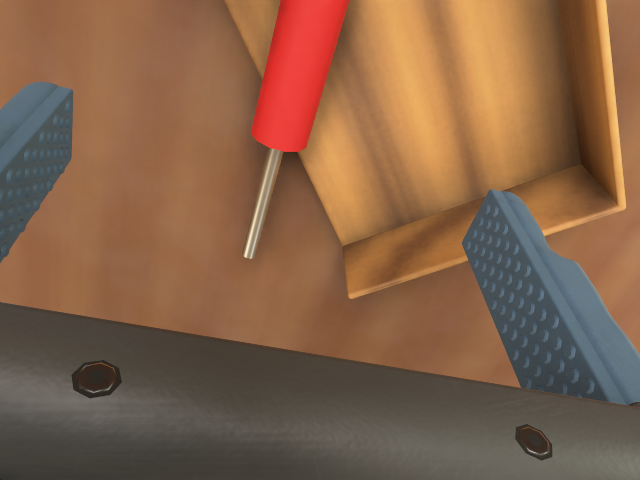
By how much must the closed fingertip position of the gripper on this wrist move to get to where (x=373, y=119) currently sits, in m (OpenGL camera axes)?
(0.030, 0.029, -0.068)

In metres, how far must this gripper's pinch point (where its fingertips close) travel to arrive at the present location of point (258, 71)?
0.073

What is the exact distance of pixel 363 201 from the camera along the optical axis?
0.241 m

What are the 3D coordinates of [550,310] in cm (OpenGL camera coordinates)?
(4.9, -1.5, -11.9)

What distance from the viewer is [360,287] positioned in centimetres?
22.7

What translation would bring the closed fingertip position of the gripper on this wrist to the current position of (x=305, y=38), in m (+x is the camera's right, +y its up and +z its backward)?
(0.004, 0.047, -0.028)

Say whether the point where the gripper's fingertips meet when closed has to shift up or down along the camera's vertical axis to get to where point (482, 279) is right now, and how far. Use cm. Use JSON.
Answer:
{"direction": "down", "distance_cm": 2.8}

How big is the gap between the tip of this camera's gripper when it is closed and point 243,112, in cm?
7.9

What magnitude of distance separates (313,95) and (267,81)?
1.6 centimetres

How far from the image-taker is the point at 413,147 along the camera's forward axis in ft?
0.744

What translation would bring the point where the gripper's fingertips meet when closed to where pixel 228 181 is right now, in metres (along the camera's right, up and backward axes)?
(-0.030, 0.007, -0.086)

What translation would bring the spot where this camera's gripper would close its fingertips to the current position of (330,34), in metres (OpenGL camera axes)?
(0.012, 0.049, -0.029)

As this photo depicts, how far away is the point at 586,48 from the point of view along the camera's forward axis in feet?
0.600

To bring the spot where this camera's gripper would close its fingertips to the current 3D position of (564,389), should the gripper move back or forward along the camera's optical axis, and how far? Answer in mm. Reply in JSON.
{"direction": "back", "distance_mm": 43}

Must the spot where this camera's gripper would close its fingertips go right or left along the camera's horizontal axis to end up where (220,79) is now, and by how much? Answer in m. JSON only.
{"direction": "left", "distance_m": 0.029}

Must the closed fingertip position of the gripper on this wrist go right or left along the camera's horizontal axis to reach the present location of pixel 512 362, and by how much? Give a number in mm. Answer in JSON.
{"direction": "right", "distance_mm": 53}

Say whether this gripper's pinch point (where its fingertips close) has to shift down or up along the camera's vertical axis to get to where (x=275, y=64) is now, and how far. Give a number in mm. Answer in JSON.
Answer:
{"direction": "up", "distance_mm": 41}

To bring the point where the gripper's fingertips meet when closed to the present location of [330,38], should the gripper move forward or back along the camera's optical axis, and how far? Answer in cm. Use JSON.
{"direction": "forward", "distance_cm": 3.0}

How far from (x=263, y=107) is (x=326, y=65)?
26 mm

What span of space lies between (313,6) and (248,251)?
0.342 ft
